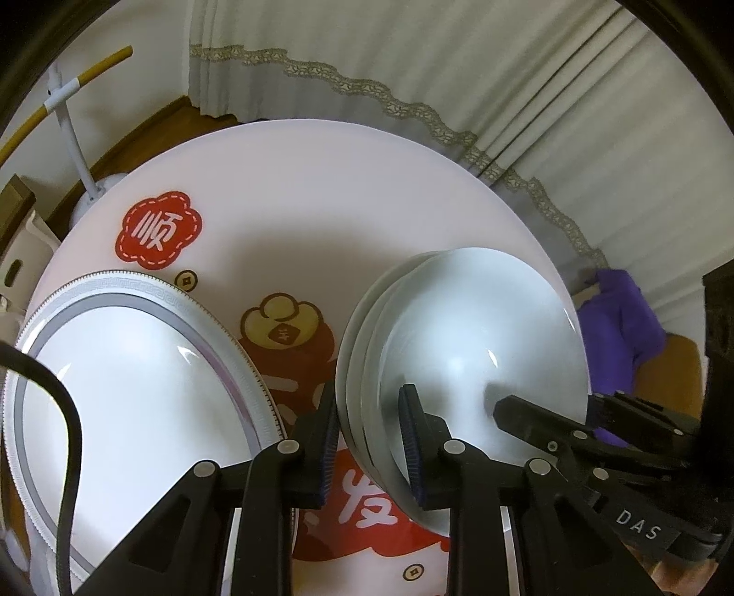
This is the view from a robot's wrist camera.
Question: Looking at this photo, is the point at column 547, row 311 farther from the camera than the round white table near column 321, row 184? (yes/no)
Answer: No

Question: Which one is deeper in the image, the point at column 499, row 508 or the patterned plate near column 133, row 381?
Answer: The patterned plate near column 133, row 381

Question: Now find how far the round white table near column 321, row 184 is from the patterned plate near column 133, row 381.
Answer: Approx. 212 millimetres

